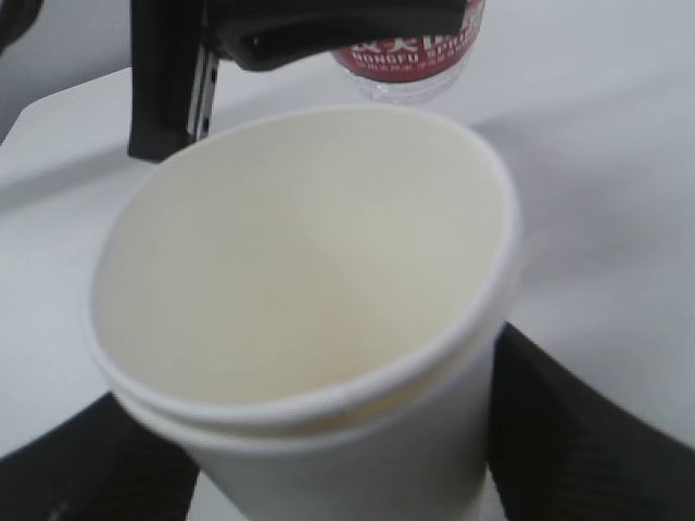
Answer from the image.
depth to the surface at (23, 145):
548 millimeters
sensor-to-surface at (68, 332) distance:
276 millimeters
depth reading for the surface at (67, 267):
328 millimeters
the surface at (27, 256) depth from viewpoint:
354 millimeters
